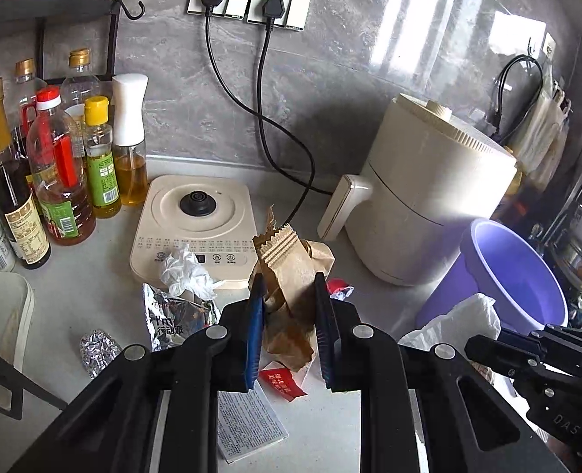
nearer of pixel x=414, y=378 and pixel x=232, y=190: Pixel x=414, y=378.
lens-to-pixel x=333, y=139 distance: 47 centimetres.
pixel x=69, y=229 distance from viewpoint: 28 centimetres.
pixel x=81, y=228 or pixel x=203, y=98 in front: Pixel x=81, y=228.
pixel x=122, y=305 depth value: 27 centimetres.
